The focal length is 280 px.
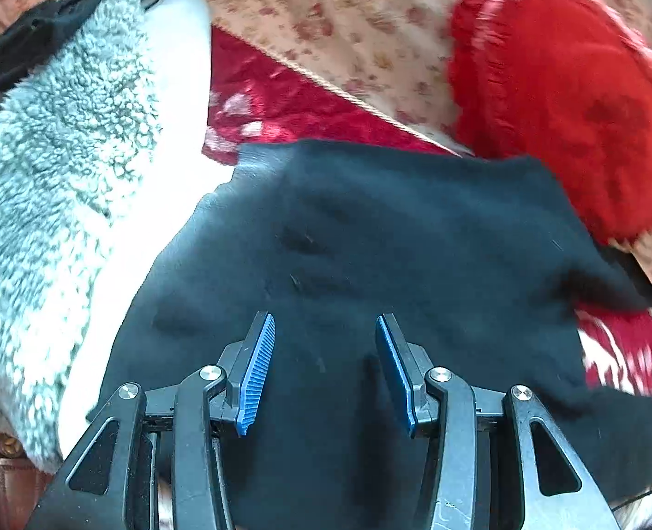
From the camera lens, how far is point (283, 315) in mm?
137

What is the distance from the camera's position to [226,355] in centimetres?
9.1

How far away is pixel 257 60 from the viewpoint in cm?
23.1

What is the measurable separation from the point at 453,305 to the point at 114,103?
0.255 m

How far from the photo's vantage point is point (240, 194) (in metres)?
0.173

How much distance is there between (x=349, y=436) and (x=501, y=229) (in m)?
0.146

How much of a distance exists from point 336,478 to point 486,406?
0.070 metres

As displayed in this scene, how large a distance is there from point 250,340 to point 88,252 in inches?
4.93

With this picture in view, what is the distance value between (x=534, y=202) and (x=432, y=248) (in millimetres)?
98

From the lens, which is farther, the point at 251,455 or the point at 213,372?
the point at 251,455

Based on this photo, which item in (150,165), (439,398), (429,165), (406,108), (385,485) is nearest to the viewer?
(439,398)

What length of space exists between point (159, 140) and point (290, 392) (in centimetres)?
18.4

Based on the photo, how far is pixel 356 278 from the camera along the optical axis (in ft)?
0.487

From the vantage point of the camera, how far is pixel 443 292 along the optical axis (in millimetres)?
142

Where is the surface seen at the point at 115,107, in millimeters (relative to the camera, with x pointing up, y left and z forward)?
(108, 148, 135)

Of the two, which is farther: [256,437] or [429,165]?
[429,165]

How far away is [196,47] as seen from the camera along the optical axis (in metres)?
0.186

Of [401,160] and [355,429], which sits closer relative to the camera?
[355,429]

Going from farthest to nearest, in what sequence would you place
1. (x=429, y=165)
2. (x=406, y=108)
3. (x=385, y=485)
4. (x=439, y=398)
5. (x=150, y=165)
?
1. (x=406, y=108)
2. (x=429, y=165)
3. (x=150, y=165)
4. (x=385, y=485)
5. (x=439, y=398)

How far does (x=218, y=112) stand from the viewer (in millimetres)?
219

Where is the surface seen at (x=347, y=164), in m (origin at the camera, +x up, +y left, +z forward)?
(0.069, -0.015, 0.186)

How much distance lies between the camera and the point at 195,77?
0.606ft

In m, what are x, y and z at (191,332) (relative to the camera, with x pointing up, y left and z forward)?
(-0.033, 0.064, 0.122)
